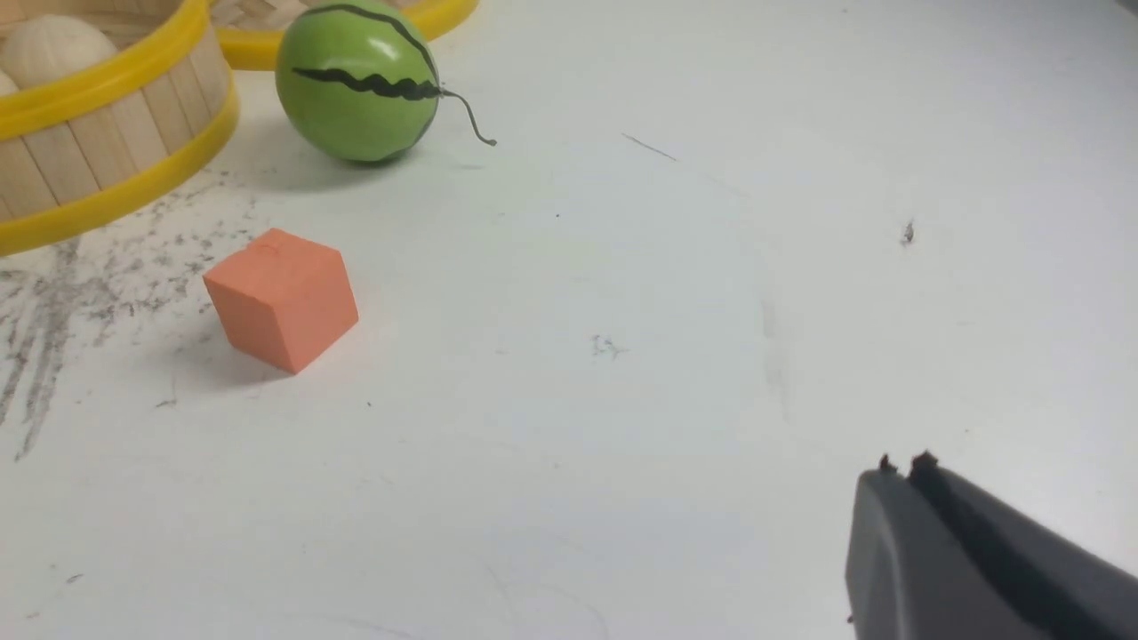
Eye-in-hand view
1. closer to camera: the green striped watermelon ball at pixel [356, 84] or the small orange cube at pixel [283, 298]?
Closer: the small orange cube
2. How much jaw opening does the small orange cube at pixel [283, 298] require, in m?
roughly 0.05 meters
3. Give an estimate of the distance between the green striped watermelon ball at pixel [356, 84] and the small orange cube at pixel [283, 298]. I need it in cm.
Somewhere around 13 centimeters.
